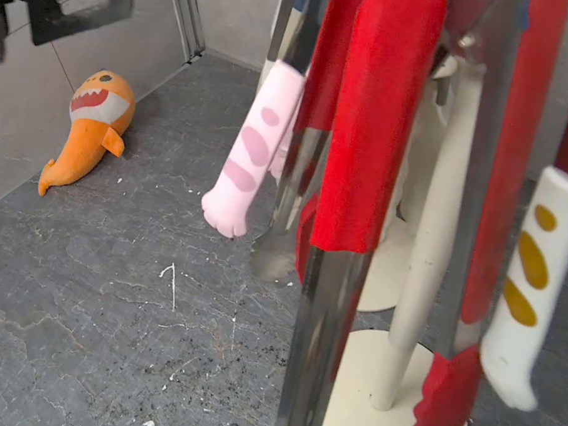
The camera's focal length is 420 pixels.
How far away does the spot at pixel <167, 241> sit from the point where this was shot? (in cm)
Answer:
55.7 centimeters.
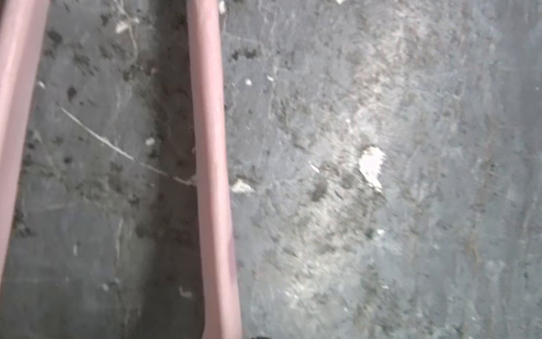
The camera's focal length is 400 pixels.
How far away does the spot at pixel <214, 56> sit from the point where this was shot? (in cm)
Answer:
9.6 centimeters.
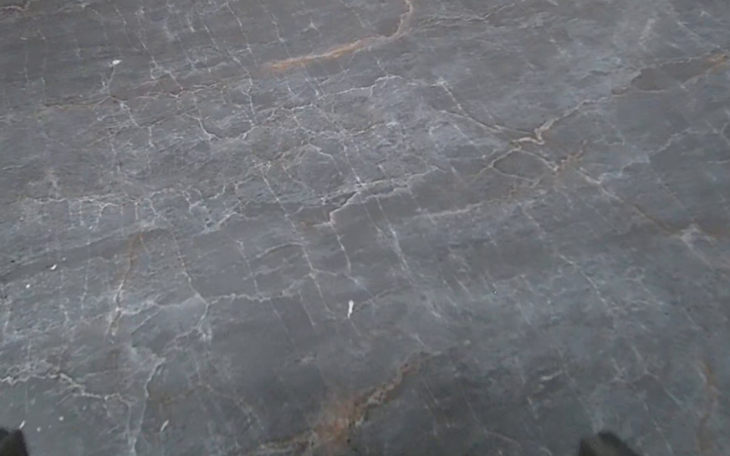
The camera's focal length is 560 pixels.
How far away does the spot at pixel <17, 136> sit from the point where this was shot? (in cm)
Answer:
23.8 centimeters.
